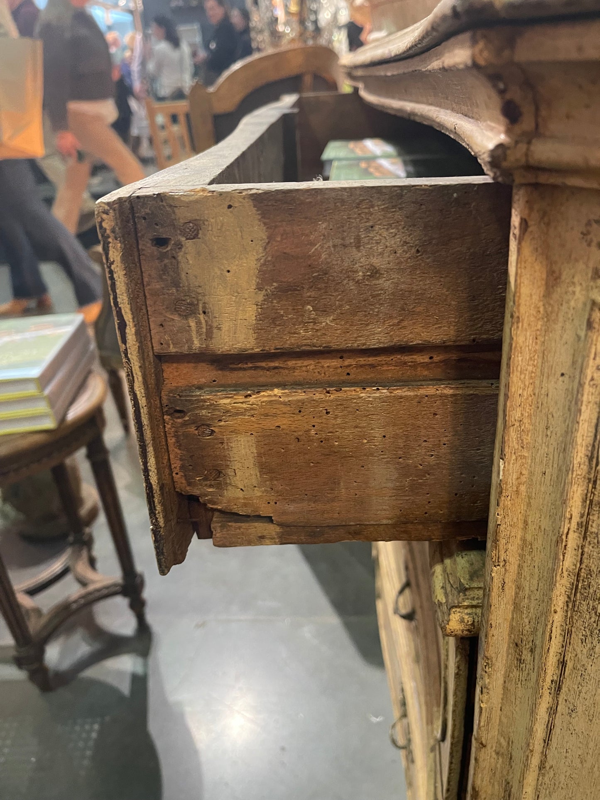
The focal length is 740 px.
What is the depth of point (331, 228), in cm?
60.6
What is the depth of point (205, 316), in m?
0.634
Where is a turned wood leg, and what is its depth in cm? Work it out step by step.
Pixel: (116, 524)
Edges: (95, 438), (143, 623)
Span in the image = √((143 - 95)² + (623 - 438)²) = 191 px
True span ≈ 35.0 cm
Depth = focal length · true span / span in the image = 740 · 35.0 / 191 = 135.6 cm
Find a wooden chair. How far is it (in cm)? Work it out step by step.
Pixel: (258, 88)
Edges: (190, 121), (334, 53)
Span in the image = √((334 - 190)² + (121 - 53)²) = 159 px
True span ≈ 40.5 cm
Depth = focal length · true span / span in the image = 740 · 40.5 / 159 = 188.5 cm
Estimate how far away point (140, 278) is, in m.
0.623
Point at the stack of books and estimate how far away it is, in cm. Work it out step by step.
Pixel: (391, 159)
Edges: (321, 159), (471, 159)
Span in the image = 471 - 321 = 150 px
True span ≈ 21.3 cm
Depth = focal length · true span / span in the image = 740 · 21.3 / 150 = 105.1 cm
